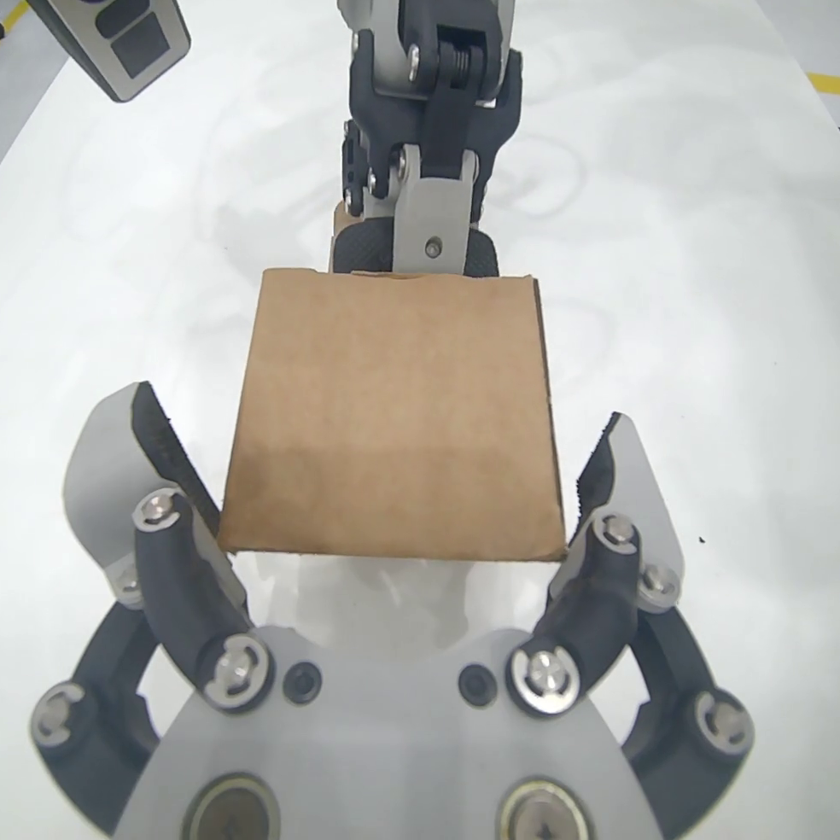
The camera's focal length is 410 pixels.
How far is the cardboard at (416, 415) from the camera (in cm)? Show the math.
Physical span ≈ 7.9 cm
Opposite edges: (239, 409), (551, 420)
Span in pixels = √((551 - 239)² + (420 - 409)²) = 312 px
Depth = focal length · physical span / span in pixels = 410 · 7.9 / 312 = 10.4 cm
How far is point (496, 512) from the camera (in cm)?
9.2
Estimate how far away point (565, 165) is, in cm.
24.4
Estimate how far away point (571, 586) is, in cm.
7.5
